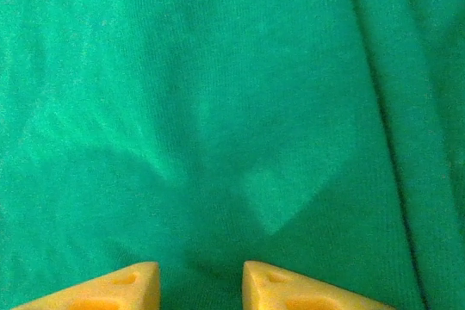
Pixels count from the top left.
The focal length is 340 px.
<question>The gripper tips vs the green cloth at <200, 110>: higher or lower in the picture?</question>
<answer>lower</answer>
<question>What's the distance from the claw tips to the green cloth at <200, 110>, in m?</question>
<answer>0.048</answer>
